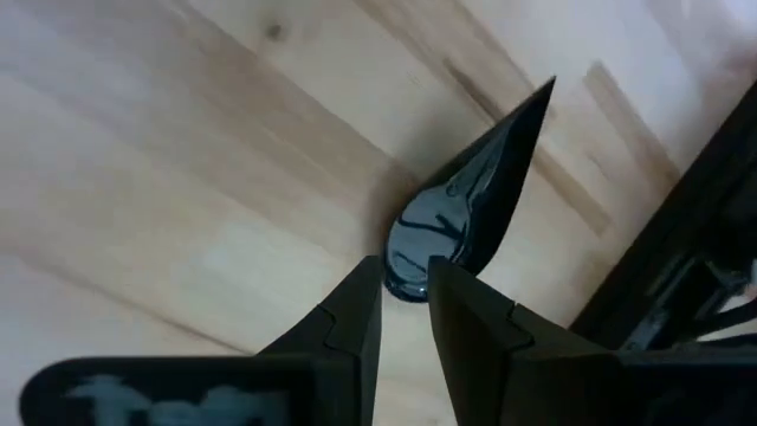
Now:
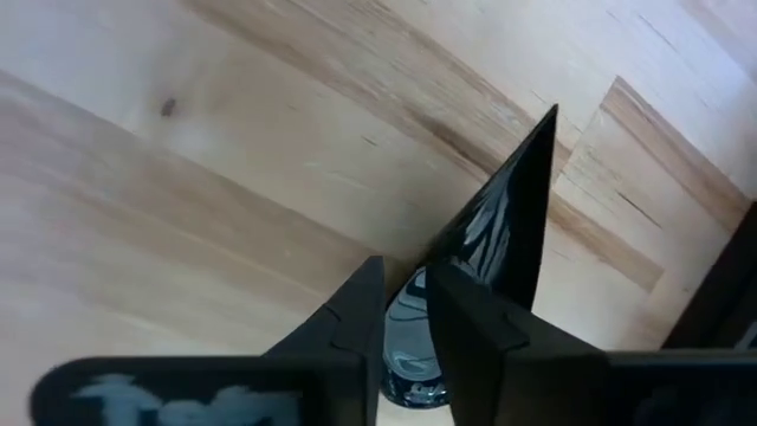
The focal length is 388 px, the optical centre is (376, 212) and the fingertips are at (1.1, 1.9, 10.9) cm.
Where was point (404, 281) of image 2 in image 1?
[414, 194]
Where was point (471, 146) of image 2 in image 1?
[484, 96]
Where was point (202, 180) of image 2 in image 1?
[288, 91]
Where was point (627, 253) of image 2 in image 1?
[587, 201]
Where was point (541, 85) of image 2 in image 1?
[543, 57]
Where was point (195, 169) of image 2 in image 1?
[285, 82]
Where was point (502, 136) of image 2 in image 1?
[507, 93]
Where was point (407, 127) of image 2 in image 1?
[440, 73]
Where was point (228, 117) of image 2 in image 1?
[316, 46]
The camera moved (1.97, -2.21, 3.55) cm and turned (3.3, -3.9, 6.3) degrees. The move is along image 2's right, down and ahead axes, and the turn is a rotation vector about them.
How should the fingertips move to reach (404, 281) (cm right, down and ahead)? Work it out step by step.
Match in image 1: (414, 194)
Lens distortion: small
Corrected for the turn = (414, 194) rotated by (-3.3, 3.9, -6.3) degrees = (440, 211)
Parallax in y = 211 - 281 = -70 px
Pixels from centre = 211 - 212 = -1 px
Depth = (focal length · move down - pixels from centre · move ahead) / parallax = (388 · (-2.21) - (-1) · 3.55) / (-70) = (-857.48 - (-3.55)) / (-70) = -853.93 / (-70) = 12.2 cm
Right of the camera = (x - centre x) · depth / focal length = (404 - 376) · 12.2 / 388 = 0.9 cm
Down from the camera = (y - centre y) · depth / focal length = (281 - 212) · 12.2 / 388 = 2.2 cm
Offset = (right, down, depth) - fingertips = (0.9, 2.2, 12.2) - (1.1, 1.9, 10.9) = (-0.2, 0.3, 1.3) cm
Would closing now pinch that exact spot? maybe
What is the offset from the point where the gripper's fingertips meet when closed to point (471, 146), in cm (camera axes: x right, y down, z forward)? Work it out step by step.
Match in image 1: (484, 96)
Lens distortion: small
Corrected for the turn = (484, 96) rotated by (-3.3, 3.9, -6.3) degrees = (499, 105)
Parallax in y = 105 - 146 = -41 px
Pixels from centre = 105 - 212 = -107 px
Depth = (focal length · move down - pixels from centre · move ahead) / parallax = (388 · (-2.21) - (-107) · 3.55) / (-41) = (-857.48 - (-379.85)) / (-41) = -477.63 / (-41) = 11.6 cm
Right of the camera = (x - centre x) · depth / focal length = (471 - 376) · 11.6 / 388 = 2.8 cm
Down from the camera = (y - centre y) · depth / focal length = (146 - 212) · 11.6 / 388 = -2.0 cm
Offset = (right, down, depth) - fingertips = (2.8, -2.0, 11.6) - (1.1, 1.9, 10.9) = (1.7, -3.9, 0.7) cm
Would closing now pinch that exact spot? no
